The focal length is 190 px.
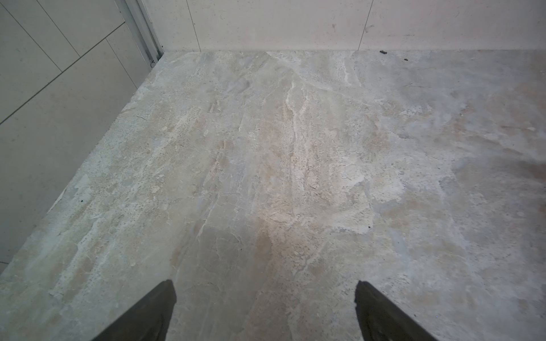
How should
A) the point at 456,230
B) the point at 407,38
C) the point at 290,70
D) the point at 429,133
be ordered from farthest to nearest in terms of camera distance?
the point at 407,38 > the point at 290,70 > the point at 429,133 > the point at 456,230

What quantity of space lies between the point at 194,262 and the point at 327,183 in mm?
134

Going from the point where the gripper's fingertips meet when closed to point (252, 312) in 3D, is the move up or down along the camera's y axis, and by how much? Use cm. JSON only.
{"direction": "down", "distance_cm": 3.9}

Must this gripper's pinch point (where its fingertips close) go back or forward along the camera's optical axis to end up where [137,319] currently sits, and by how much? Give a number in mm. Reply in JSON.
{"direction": "back", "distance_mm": 29}

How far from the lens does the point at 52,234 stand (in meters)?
0.172

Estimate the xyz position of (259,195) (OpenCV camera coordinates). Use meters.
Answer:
(-0.008, 0.018, 0.180)

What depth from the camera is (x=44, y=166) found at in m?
0.228

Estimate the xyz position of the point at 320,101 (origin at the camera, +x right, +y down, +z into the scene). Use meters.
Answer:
(0.069, -0.090, 0.249)

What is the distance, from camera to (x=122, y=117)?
0.256m

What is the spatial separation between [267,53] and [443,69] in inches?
10.31

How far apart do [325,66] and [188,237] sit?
28.8cm

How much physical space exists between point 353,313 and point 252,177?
12.8 centimetres

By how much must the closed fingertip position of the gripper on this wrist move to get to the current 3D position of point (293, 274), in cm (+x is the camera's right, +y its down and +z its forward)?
(2.0, 2.0, 5.0)

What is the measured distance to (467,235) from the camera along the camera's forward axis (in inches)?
6.02

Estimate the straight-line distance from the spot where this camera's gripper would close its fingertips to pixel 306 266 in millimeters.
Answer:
63

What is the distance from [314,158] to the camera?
7.88 inches

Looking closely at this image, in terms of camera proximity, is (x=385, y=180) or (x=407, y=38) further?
(x=407, y=38)

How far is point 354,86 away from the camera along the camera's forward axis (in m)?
0.262

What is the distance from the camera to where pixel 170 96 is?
274 millimetres

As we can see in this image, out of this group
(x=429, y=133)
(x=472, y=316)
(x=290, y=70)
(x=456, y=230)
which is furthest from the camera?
(x=290, y=70)

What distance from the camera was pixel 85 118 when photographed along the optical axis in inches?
10.72

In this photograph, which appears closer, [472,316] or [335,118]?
[472,316]

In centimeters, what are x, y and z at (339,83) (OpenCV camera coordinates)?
(10.1, -11.9, 26.7)

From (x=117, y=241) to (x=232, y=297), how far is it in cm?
11.1

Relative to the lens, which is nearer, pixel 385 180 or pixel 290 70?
pixel 385 180

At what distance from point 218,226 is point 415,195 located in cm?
17.9

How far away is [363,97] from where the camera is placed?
0.815 ft
